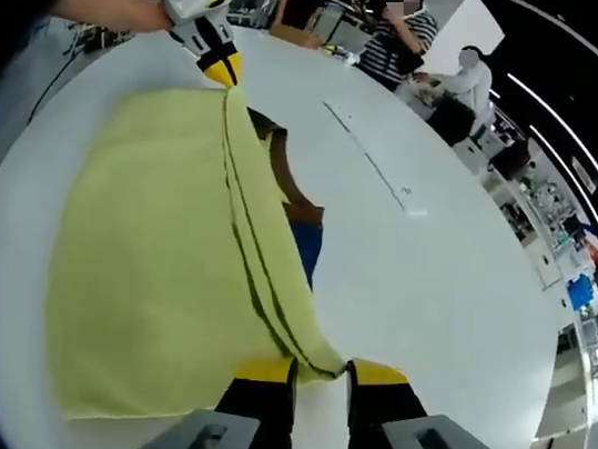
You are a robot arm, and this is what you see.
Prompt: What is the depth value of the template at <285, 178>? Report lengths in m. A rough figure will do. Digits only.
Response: 0.21

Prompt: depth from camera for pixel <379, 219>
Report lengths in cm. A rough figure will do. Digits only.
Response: 24

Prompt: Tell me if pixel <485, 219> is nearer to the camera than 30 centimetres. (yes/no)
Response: no

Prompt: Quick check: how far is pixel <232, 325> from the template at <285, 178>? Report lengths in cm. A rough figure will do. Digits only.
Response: 14

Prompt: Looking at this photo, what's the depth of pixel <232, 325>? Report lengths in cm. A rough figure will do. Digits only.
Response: 12

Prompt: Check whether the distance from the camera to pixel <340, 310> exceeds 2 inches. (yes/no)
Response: yes

